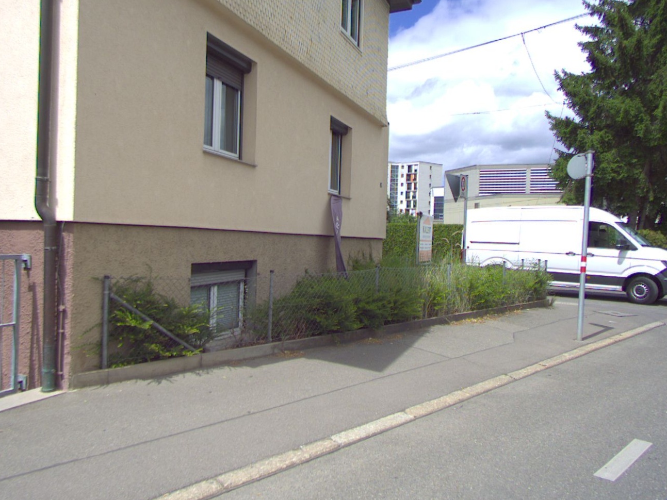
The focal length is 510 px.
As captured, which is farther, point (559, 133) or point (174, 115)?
point (559, 133)

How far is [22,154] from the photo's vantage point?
4391 millimetres

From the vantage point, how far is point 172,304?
5240 mm

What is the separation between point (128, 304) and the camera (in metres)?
4.71

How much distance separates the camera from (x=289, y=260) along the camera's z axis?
810cm

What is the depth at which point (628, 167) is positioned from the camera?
23.3 metres

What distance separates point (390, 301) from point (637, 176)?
20657 millimetres

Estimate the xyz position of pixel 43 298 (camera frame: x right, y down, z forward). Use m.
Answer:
(-2.56, 0.42, 4.29)

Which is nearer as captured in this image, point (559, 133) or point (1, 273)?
point (1, 273)

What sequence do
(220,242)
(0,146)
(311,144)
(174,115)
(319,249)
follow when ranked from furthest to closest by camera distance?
(319,249) > (311,144) > (220,242) > (174,115) > (0,146)

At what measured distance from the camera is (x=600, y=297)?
575 inches

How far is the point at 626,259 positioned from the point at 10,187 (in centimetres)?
1449

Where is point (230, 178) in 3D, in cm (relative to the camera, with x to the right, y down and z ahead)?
(-131, -88, 640)

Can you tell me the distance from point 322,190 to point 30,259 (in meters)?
5.49

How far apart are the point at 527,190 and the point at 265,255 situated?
60101mm

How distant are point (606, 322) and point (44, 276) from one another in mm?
9244

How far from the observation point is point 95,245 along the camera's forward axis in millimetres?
4444

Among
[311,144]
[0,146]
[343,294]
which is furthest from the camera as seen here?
[311,144]

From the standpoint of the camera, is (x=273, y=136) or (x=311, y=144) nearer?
(x=273, y=136)

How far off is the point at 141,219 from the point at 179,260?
0.76 metres

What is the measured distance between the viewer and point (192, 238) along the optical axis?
18.8 ft

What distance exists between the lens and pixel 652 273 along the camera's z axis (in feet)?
47.1

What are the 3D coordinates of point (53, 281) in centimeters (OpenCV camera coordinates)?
(-239, 26, 414)
